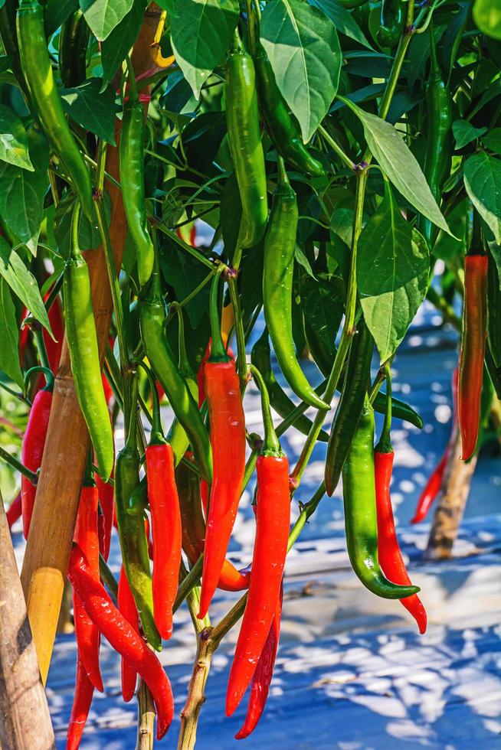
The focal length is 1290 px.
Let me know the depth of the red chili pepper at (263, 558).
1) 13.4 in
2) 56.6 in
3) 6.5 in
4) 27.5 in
4)

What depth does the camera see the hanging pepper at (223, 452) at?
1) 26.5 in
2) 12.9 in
1)

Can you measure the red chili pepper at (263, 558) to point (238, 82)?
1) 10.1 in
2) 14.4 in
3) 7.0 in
1)

